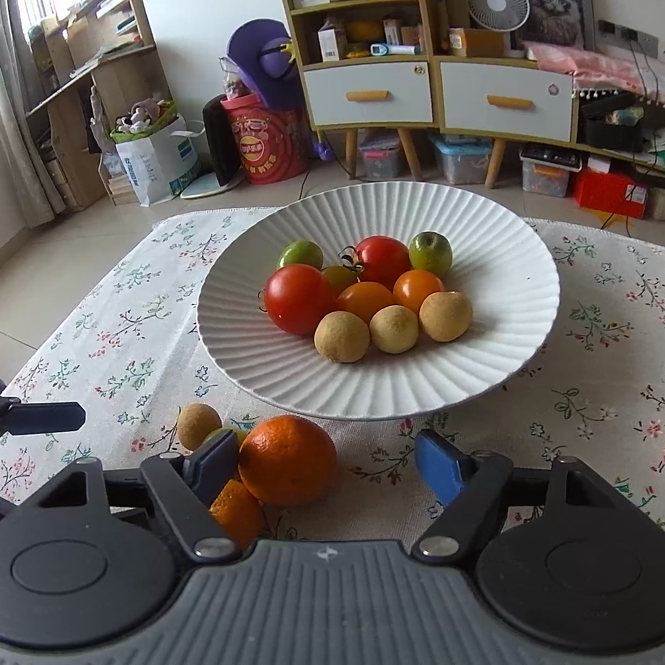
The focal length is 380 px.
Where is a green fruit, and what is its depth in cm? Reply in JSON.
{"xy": [429, 250], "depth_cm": 20.5}
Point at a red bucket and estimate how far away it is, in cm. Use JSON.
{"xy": [270, 141], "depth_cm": 113.5}
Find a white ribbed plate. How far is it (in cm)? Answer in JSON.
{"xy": [503, 266], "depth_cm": 20.4}
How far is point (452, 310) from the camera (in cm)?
17.5
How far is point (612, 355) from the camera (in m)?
0.18
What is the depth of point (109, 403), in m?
0.23
